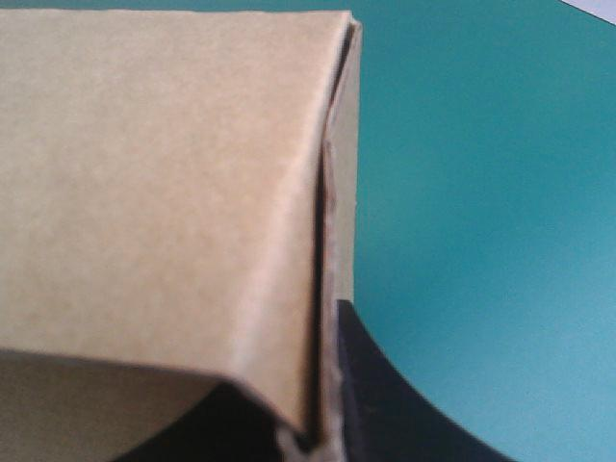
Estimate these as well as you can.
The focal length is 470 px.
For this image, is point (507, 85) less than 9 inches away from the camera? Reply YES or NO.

NO.

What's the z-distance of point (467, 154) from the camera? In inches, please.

11.6 inches.

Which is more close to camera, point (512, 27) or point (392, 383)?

Point (392, 383).

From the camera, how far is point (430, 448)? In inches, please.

2.5 inches.

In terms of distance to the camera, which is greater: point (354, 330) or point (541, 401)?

Point (541, 401).

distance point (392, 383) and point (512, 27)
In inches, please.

13.7 inches.

